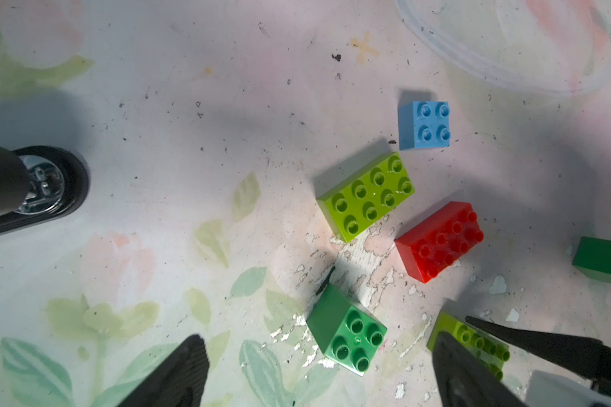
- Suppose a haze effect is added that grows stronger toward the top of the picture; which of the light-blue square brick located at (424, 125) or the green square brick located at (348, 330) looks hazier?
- The light-blue square brick.
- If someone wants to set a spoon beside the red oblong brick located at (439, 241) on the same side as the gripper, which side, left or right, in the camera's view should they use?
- Left.
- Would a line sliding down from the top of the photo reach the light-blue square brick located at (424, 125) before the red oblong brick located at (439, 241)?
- Yes.
